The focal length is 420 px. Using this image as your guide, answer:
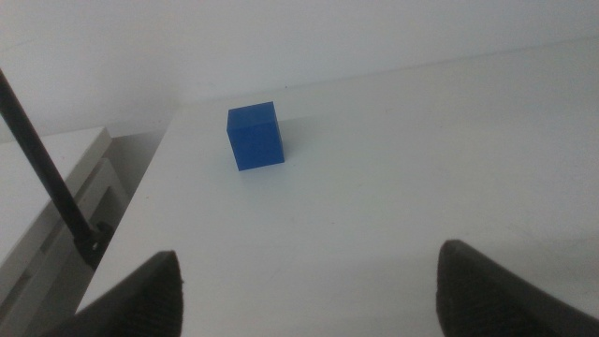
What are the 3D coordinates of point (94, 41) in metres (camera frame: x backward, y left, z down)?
(-0.586, 0.288, -0.178)

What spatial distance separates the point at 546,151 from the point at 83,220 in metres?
0.476

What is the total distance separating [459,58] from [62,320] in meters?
0.596

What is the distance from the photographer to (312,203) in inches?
15.06

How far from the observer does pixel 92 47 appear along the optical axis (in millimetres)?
591

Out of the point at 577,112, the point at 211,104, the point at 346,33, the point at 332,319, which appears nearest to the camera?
the point at 332,319

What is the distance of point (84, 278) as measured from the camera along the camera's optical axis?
508 millimetres

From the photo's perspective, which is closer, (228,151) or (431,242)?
(431,242)

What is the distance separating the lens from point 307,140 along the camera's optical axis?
0.484m

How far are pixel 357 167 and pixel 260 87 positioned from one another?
0.263 m

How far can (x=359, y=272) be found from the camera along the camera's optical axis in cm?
30.3

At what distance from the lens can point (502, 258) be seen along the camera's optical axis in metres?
0.292

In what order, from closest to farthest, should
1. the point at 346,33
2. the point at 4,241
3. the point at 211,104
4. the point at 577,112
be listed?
the point at 4,241
the point at 577,112
the point at 346,33
the point at 211,104

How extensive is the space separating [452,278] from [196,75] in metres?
0.566

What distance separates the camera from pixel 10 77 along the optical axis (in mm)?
615

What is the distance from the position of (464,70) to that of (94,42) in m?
0.508

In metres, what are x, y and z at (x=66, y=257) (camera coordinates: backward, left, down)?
(-0.481, 0.268, 0.099)

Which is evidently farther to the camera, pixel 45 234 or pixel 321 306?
pixel 45 234

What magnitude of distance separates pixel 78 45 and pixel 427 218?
1.725ft

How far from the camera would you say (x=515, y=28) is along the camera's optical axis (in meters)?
0.577

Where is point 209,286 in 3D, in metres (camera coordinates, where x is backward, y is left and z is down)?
(-0.317, 0.071, 0.087)

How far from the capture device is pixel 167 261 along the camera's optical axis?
0.107 metres

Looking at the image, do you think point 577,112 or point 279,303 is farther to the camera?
point 577,112
